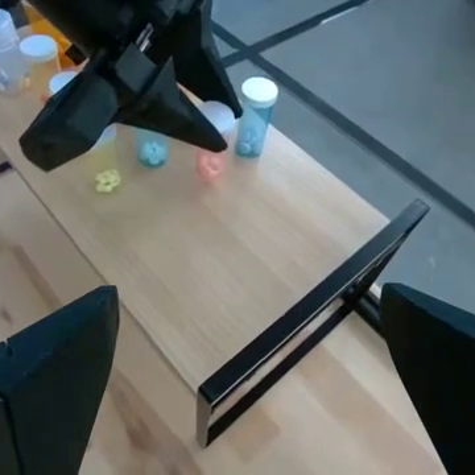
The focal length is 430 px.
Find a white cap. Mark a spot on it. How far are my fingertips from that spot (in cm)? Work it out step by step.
Where the fingertips would meet: pixel (261, 307), depth ≈ 10.9 cm
White cap: pixel (257, 87), depth ≈ 31.0 cm
Forward = object depth − fingertip depth = 31.0 − 10.9 = 20.1 cm
Right of the fingertips ≈ 1.7 cm
Down from the fingertips ≈ -12.4 cm
Straight-line distance = √(forward² + right² + down²) = √(20.1² + 1.7² + (-12.4)²) = 23.7 cm
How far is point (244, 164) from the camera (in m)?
0.350
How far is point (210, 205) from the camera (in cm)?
32.5
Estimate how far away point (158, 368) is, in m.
0.398
